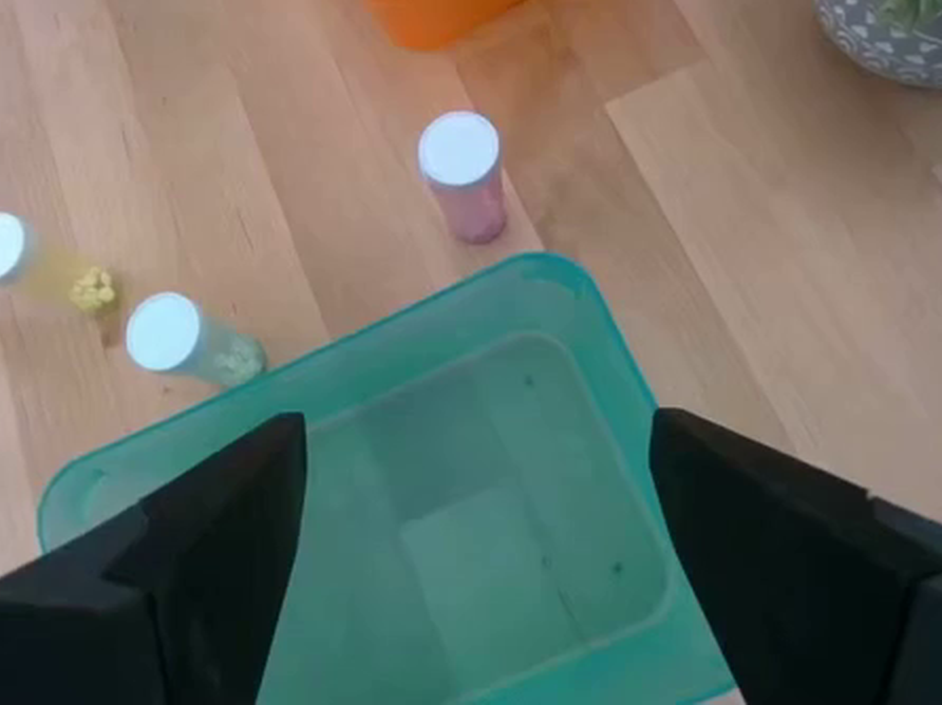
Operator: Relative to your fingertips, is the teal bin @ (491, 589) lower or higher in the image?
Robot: In the image, the teal bin @ (491, 589) appears lower than the fingertips.
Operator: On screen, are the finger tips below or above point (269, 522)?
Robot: In the photo, the finger tips are above point (269, 522).
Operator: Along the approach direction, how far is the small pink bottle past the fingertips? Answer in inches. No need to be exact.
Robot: 5 inches forward.
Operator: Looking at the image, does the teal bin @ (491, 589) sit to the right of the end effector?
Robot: Yes
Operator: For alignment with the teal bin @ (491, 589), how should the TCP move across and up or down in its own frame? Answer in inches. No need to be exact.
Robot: Go 1 inch right and 5 inches down.
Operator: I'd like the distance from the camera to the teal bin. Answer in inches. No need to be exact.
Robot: I'd say 10 inches.
